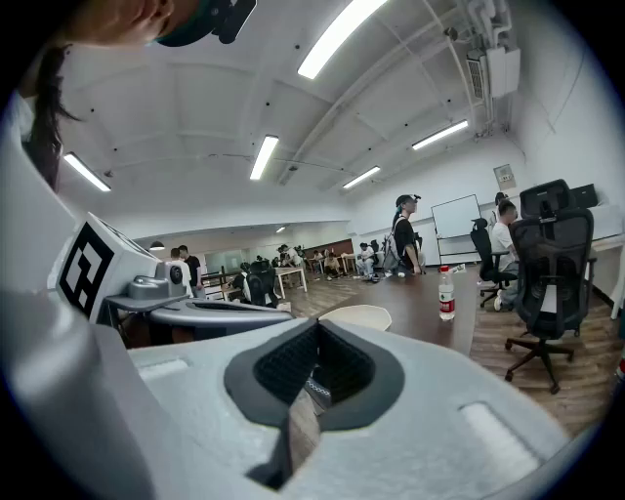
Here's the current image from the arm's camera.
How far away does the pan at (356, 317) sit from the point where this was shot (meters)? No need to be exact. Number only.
0.70
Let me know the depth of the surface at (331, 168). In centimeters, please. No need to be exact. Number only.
415
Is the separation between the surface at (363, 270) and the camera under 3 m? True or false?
False.
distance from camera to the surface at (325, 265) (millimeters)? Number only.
6218
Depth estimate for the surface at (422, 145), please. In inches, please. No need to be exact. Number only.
100
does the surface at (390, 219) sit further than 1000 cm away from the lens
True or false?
False.
